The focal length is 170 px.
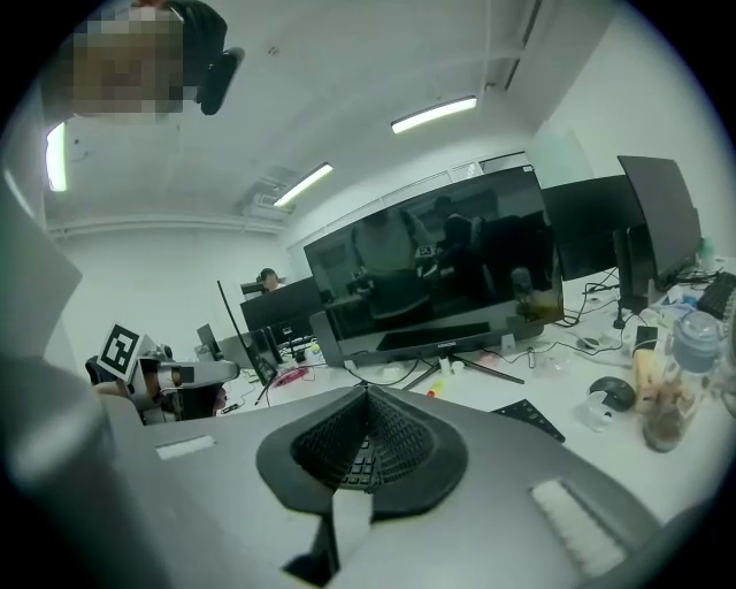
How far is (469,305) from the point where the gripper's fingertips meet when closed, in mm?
357

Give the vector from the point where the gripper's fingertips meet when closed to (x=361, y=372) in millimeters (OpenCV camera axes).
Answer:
(-20, 233, 517)

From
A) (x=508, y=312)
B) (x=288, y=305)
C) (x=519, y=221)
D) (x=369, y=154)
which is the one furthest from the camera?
(x=369, y=154)

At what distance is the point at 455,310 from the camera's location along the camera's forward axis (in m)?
0.381

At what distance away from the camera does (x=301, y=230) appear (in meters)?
3.506

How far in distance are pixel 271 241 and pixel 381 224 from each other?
13.862ft

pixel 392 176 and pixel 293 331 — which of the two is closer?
pixel 293 331

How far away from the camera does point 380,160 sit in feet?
8.761

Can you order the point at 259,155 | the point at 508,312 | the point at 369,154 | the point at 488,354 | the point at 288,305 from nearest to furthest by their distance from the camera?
the point at 508,312 < the point at 488,354 < the point at 288,305 < the point at 259,155 < the point at 369,154

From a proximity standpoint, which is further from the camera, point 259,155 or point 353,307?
point 259,155

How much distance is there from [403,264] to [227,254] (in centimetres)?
374.3

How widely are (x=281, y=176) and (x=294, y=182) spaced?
0.359 m

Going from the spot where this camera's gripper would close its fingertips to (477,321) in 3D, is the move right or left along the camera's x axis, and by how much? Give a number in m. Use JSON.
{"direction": "right", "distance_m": 0.264}

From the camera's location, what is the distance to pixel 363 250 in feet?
1.383

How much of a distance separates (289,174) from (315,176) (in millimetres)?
976

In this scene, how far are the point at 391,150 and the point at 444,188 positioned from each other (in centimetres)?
327.5

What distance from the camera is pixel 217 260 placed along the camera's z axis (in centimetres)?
258.5

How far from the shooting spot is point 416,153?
244.9 centimetres

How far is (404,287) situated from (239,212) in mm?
4256

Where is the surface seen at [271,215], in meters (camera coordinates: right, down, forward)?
(-2.118, -1.767, 3.311)

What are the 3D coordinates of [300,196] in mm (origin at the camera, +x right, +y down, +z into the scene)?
(-1487, -2190, 3341)

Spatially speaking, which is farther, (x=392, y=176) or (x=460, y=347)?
(x=392, y=176)

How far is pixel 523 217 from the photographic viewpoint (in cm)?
28.4

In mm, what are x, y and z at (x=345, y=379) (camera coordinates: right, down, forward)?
(-85, 303, 598)

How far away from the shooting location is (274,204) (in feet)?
8.284

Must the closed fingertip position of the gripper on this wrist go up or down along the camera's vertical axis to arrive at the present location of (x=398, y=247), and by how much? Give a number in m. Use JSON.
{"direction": "up", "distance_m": 0.166}

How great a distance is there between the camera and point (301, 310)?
1141 mm
